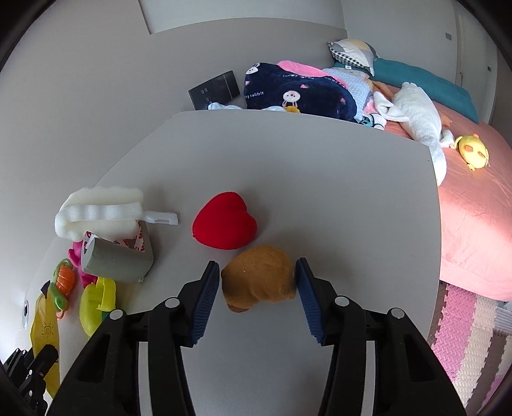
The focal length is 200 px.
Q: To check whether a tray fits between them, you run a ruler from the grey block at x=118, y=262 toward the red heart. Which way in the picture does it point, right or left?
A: Right
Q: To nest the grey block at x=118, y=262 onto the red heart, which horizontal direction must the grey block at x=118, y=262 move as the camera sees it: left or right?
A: Right
